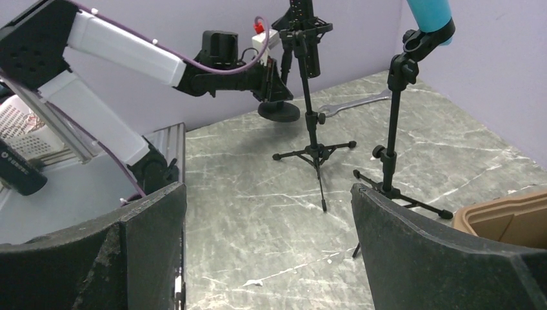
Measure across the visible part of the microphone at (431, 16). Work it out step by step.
Actual size ~ 3.8 cm
Opposite edges: (413, 16), (451, 16)
Apparent size = 451 - 413 = 38 px
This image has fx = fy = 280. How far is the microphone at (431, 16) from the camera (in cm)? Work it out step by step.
Distance = focal length * actual size / apparent size = 280 * 3.8 / 38 = 28.0 cm
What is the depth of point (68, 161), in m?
0.841
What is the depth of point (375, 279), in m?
0.111
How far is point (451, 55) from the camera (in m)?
0.679
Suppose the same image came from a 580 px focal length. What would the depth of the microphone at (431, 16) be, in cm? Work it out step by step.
Distance = focal length * actual size / apparent size = 580 * 3.8 / 38 = 58.0 cm
